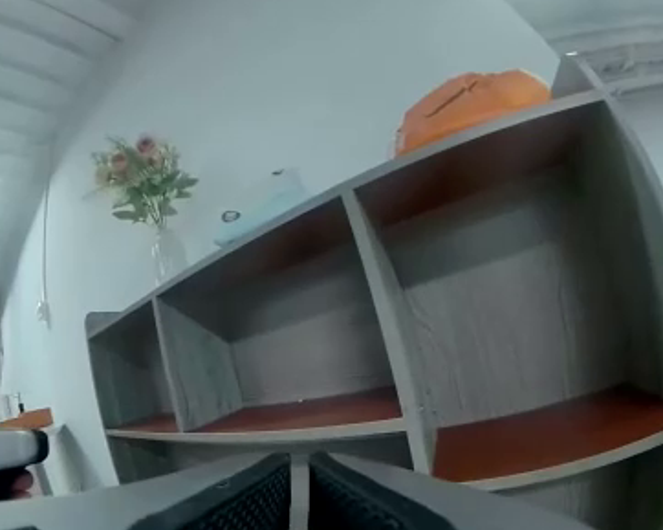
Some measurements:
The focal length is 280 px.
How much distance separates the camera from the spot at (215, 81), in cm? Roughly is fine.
approx. 59 cm
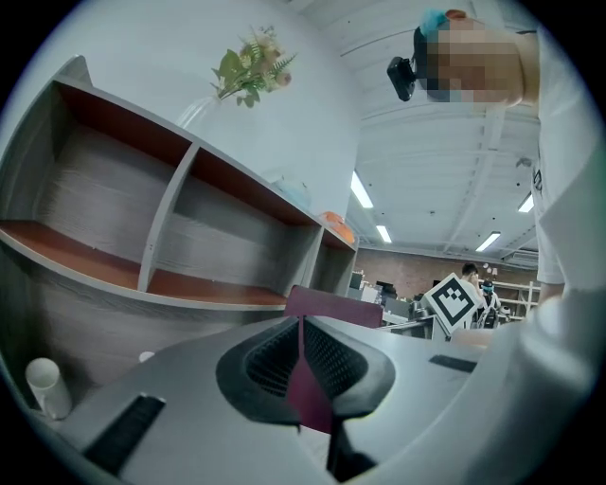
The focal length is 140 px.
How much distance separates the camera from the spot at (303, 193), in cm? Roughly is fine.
approx. 34 cm
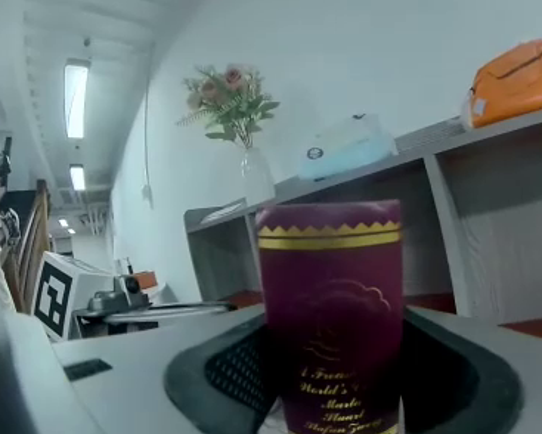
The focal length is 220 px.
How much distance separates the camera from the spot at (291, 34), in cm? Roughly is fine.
approx. 47 cm
